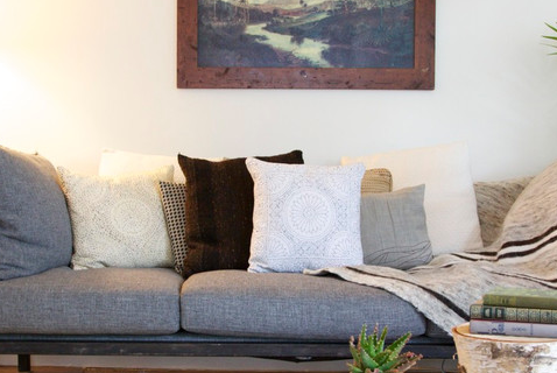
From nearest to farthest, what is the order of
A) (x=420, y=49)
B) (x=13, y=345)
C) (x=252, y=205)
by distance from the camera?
1. (x=13, y=345)
2. (x=252, y=205)
3. (x=420, y=49)

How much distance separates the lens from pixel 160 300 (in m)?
2.47

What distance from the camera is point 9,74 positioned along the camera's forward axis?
11.7 ft

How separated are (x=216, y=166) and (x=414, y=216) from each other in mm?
759

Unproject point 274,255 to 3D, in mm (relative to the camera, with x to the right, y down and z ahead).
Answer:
(-14, 241, 2775)

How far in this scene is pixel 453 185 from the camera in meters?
3.16

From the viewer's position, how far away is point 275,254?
2778 millimetres

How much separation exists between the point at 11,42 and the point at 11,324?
157 centimetres

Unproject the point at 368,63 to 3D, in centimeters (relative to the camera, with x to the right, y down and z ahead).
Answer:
(39, -53, 354)

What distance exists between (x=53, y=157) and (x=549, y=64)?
220 centimetres

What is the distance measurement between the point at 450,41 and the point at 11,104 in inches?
76.1

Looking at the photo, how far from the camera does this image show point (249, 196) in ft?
9.72

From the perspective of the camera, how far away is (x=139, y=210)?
9.78 feet

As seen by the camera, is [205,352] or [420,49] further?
[420,49]

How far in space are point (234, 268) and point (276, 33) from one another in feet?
3.88

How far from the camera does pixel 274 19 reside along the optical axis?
11.6 feet

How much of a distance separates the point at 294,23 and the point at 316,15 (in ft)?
0.33

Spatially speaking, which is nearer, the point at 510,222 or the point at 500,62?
the point at 510,222

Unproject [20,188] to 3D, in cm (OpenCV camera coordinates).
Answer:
(-85, 1, 264)

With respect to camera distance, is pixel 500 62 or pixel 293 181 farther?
pixel 500 62

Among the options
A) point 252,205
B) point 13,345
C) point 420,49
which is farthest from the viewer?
point 420,49

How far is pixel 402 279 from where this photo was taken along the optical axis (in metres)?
2.56

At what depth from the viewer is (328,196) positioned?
2.88 meters
